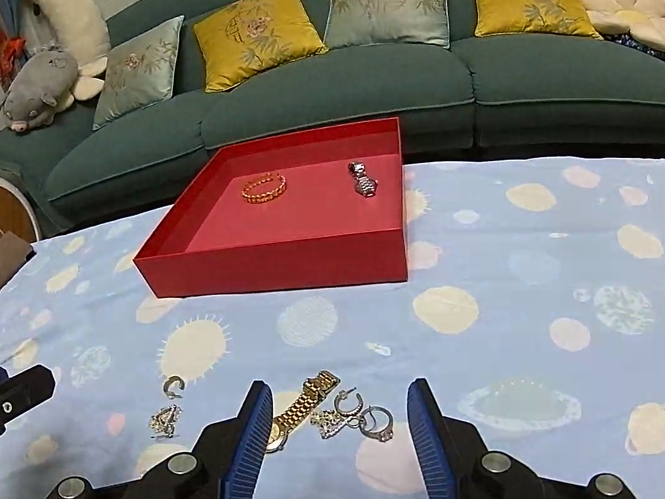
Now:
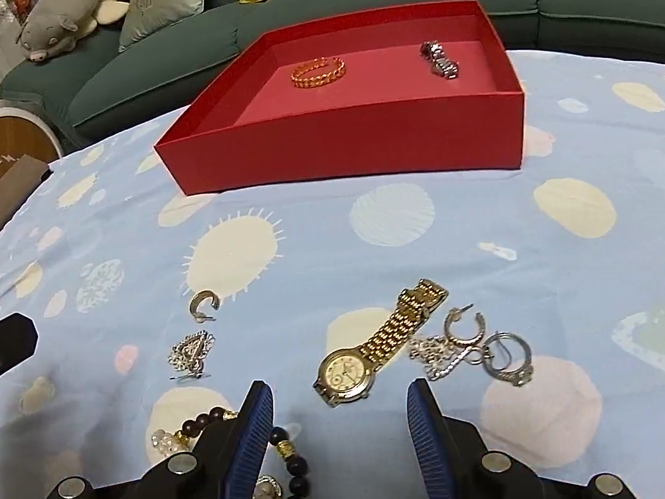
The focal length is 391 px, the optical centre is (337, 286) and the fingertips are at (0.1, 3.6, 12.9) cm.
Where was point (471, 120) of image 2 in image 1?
[368, 248]
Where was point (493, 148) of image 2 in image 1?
[385, 267]
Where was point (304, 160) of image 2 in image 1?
[247, 276]
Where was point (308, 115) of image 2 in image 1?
[249, 246]
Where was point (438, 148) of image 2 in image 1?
[342, 270]
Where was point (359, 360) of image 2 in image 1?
[277, 425]
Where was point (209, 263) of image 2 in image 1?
[177, 355]
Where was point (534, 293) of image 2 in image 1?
[400, 378]
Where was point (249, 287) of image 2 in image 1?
[205, 374]
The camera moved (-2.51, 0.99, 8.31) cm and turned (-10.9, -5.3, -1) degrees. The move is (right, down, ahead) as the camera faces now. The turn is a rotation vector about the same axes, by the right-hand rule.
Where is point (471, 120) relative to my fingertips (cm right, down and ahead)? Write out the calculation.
In image 1: (368, 248)
Lens distortion: too large to triangulate
Depth ≈ 18.5 cm
Right of the camera ≈ 7.1 cm
Down from the camera ≈ -8.8 cm
From the fingertips = (right, down, depth) - fingertips = (7.1, -8.8, 18.5) - (0.1, 3.6, 12.9) = (7.0, -12.4, 5.6) cm
Would closing now pinch that exact spot? no
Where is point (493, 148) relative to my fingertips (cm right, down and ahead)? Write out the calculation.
In image 1: (385, 267)
Lens distortion: too large to triangulate
Depth ≈ 19.6 cm
Right of the camera ≈ 8.7 cm
Down from the camera ≈ -7.7 cm
From the fingertips = (right, down, depth) - fingertips = (8.7, -7.7, 19.6) - (0.1, 3.6, 12.9) = (8.6, -11.3, 6.7) cm
Would closing now pinch that exact spot? no
